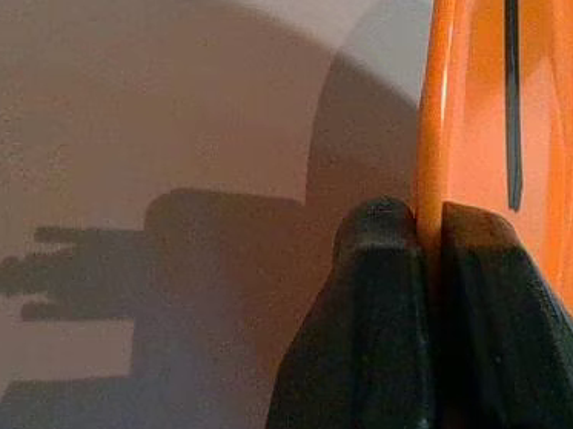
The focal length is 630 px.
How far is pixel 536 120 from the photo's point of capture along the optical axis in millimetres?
183

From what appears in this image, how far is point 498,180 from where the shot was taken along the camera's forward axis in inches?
6.61

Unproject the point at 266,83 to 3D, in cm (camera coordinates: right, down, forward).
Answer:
(-0.6, -4.0, 19.2)

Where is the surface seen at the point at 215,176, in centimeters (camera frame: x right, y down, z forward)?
(-1.8, -1.0, 16.6)

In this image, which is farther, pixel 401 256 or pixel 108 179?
pixel 108 179

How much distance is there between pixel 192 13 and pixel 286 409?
0.15 meters

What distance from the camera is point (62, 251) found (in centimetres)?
13.7

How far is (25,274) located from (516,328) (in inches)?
3.96

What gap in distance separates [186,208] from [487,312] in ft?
0.33

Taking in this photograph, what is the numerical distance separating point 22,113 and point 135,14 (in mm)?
48

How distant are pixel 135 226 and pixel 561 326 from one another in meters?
0.10

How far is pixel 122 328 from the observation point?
13.6 centimetres

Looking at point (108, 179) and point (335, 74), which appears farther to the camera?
point (335, 74)

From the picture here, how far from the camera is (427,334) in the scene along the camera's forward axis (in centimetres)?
6.8

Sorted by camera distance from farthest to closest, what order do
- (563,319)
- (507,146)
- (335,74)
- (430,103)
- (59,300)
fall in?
(335,74) → (507,146) → (59,300) → (430,103) → (563,319)

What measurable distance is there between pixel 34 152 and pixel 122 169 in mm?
19

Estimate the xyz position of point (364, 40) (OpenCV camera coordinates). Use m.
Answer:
(0.029, -0.065, 0.230)

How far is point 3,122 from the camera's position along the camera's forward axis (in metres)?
0.14

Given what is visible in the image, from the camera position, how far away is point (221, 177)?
167 millimetres

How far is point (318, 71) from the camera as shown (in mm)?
208

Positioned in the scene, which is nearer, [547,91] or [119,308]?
[119,308]

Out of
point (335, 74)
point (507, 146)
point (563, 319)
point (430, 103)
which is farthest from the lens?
point (335, 74)

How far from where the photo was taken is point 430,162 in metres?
0.09
